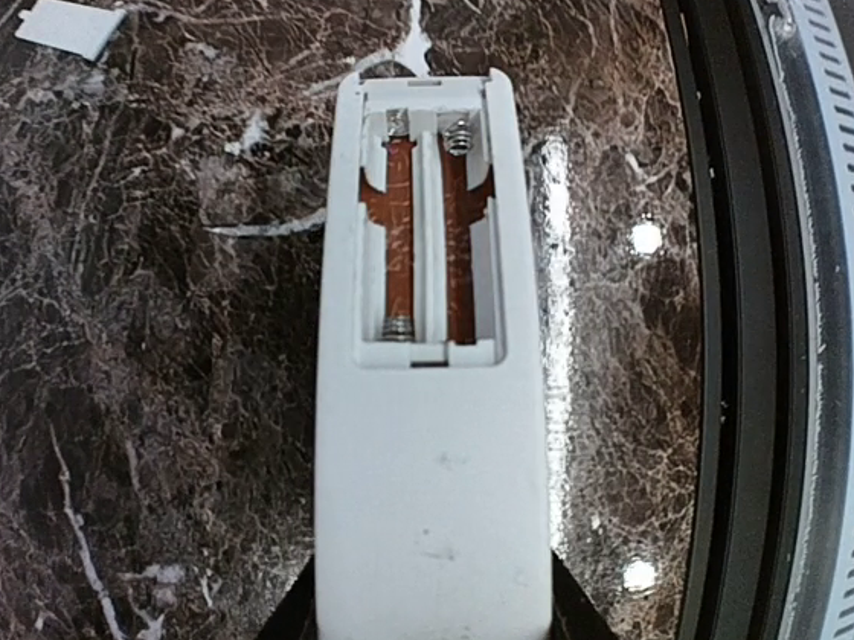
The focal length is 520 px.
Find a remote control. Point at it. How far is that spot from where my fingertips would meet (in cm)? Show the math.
Where the fingertips would meet: at (434, 573), depth ~ 9.2 cm
Remote control: at (432, 447), depth ~ 7.5 cm
Ahead = object depth - fingertip depth = 7.5 - 9.2 = -1.7 cm
Right of the fingertips ~ -0.1 cm
Down from the fingertips ~ -3.2 cm
Total distance = sqrt(ahead**2 + right**2 + down**2) = sqrt((-1.7)**2 + (-0.1)**2 + (-3.2)**2) = 3.6 cm
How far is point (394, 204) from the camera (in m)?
0.10
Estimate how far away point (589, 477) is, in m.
0.17
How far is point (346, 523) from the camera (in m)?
0.07
